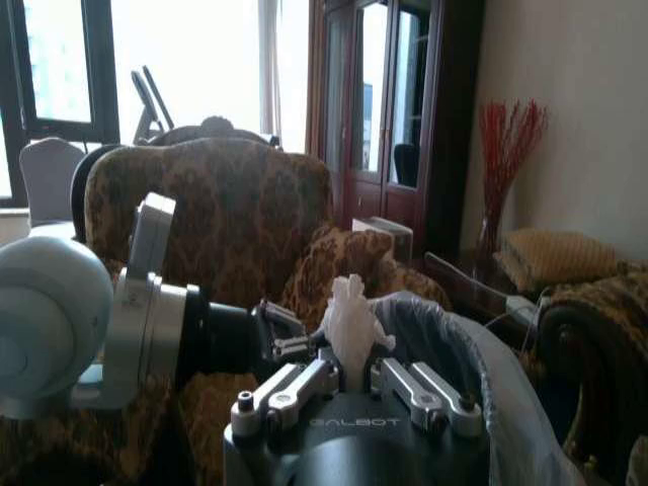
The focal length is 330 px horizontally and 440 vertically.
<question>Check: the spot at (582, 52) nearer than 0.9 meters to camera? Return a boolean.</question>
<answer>False</answer>
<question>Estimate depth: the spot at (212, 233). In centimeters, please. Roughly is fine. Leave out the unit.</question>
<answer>130</answer>
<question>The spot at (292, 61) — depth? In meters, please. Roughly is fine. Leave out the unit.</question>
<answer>3.39</answer>
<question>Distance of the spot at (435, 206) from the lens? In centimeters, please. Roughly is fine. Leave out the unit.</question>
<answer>240</answer>
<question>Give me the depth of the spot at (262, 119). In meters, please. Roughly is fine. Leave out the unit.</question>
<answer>3.34</answer>
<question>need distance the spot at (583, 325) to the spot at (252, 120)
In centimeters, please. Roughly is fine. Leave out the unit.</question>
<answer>295</answer>
